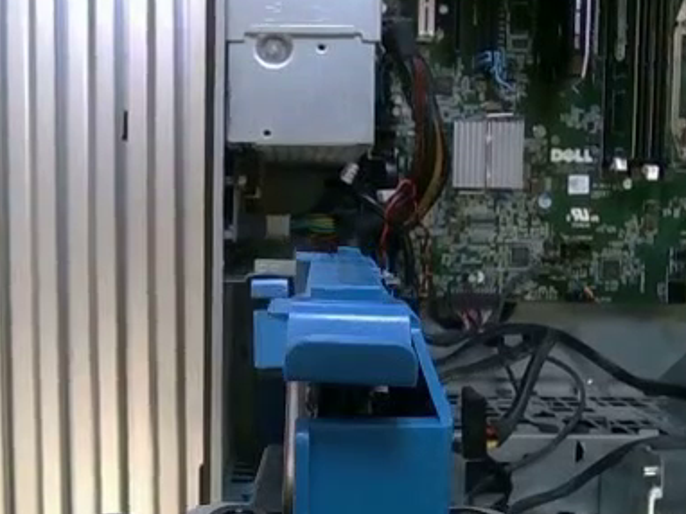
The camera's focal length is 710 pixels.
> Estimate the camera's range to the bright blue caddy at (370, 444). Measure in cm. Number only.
10.6
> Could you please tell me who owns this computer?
I'm sorry, but I can't tell who owns it from the photo.
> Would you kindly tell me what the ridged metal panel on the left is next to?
The open computer case
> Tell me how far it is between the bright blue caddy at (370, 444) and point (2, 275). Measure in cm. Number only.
41.2
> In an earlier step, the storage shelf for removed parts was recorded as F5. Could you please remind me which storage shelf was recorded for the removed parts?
The storage shelf recorded for the removed parts was F5.
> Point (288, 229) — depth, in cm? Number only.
36.9
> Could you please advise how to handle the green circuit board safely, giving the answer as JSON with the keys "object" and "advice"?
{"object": "green circuit board", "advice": "Disconnect the power, discharge static first, and avoid touching or pressing on the components."}
